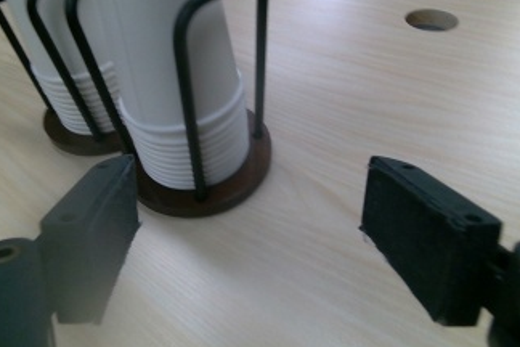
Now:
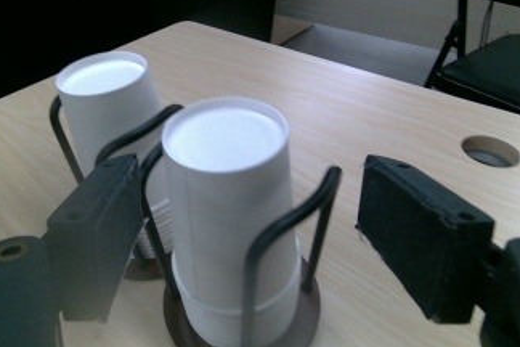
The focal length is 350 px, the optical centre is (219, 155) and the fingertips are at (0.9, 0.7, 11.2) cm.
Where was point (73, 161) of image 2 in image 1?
[19, 49]
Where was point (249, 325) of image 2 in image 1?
[196, 147]
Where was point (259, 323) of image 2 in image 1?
[205, 145]
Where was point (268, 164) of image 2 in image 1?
out of view
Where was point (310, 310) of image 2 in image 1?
[261, 152]
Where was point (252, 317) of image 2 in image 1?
[196, 135]
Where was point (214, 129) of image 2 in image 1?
out of view
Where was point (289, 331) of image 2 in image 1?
[242, 171]
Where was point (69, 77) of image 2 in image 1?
out of view
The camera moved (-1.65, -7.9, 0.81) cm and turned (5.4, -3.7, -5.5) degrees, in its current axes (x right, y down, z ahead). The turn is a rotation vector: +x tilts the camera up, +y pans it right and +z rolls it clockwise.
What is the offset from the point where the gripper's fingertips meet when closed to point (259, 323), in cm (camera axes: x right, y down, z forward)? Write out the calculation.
Match in image 1: (205, 145)
Lens distortion: small
Corrected for the turn = (205, 145) rotated by (-5.4, 3.7, 5.5) degrees = (227, 178)
Disparity in y = 178 − 323 = -145 px
Pixels from centre = 178 − 155 = 23 px
Depth = (focal length × move down − pixels from centre × move ahead) ÷ disparity = (350 × (-7.9) − 23 × 0.81) ÷ (-145) = (-2765 − 18.63) ÷ (-145) = -2783.63 ÷ (-145) = 19.2 cm
Right of the camera = (x − centre x) × depth ÷ focal length = (259 − 219) × 19.2 ÷ 350 = 2.2 cm
Down from the camera = (y − centre y) × depth ÷ focal length = (323 − 155) × 19.2 ÷ 350 = 9.2 cm
Offset = (right, down, depth) − fingertips = (2.2, 9.2, 19.2) − (0.9, 0.7, 11.2) = (1.3, 8.5, 8.0) cm
Is that point where the fingertips would close? no
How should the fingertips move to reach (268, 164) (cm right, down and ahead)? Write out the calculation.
Match in image 1: out of view, so can't triangulate
Estimated depth ≈ 13.6 cm
Right of the camera = (x − centre x) × depth ÷ focal length = (268 − 219) × 13.6 ÷ 350 = 1.9 cm
Down from the camera = (y − centre y) × depth ÷ focal length = (164 − 155) × 13.6 ÷ 350 = 0.3 cm
Offset = (right, down, depth) − fingertips = (1.9, 0.3, 13.6) − (0.9, 0.7, 11.2) = (1.0, -0.4, 2.4) cm
Is that point where the fingertips would close? no
